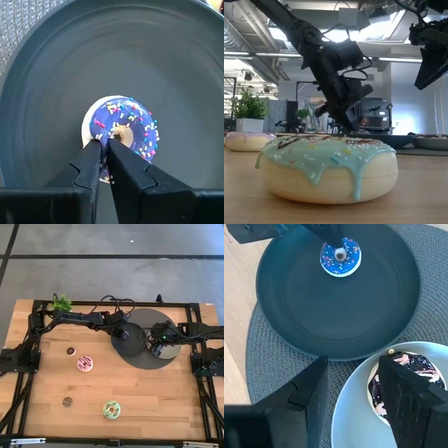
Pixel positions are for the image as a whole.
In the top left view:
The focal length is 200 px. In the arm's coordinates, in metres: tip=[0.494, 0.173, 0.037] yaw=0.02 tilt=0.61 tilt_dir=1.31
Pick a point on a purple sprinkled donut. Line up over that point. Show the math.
Purple sprinkled donut: pixel (124, 127)
Spot straight below the gripper: (91, 151)
Offset right in the image ≈ 0.010 m
Offset up in the image ≈ 0.011 m
Image right, in the arm's axes = (cos(yaw), sin(yaw)) = (cos(0.02), sin(0.02)) = (1.000, 0.020)
Image up, in the arm's axes = (-sin(yaw), cos(yaw)) = (-0.020, 1.000)
Move = offset right · image right + offset up · image up = 0.010 · (1.000, 0.020) + 0.011 · (-0.020, 1.000) = (0.010, 0.011) m
Target = tip + move = (0.494, 0.173) + (0.010, 0.011) = (0.504, 0.184) m
Length of the move = √(0.010² + 0.011²) = 0.015 m
Already lined up (within 0.02 m)? 0.015 < 0.02, so yes
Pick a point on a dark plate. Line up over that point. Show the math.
Dark plate: pixel (195, 87)
Spot straight below the gripper: (91, 151)
Offset right in the image ≈ 0.084 m
Offset up in the image ≈ 0.049 m
Image right, in the arm's axes = (cos(yaw), sin(yaw)) = (cos(0.02), sin(0.02)) = (1.000, 0.020)
Image up, in the arm's axes = (-sin(yaw), cos(yaw)) = (-0.020, 1.000)
Move = offset right · image right + offset up · image up = 0.084 · (1.000, 0.020) + 0.049 · (-0.020, 1.000) = (0.083, 0.051) m
Target = tip + move = (0.494, 0.173) + (0.083, 0.051) = (0.577, 0.224) m
Length of the move = √(0.083² + 0.051²) = 0.097 m
Already lined up (within 0.02 m)? 0.097 ≥ 0.02, so no
